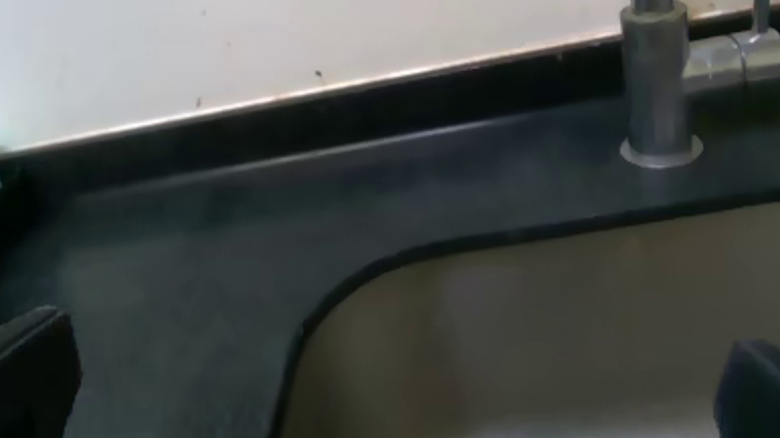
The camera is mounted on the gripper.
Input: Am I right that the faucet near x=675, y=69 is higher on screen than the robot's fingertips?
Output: yes
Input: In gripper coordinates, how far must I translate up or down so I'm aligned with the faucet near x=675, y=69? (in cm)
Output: down: 7.2 centimetres
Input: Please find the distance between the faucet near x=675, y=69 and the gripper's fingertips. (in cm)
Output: ~32.6 centimetres
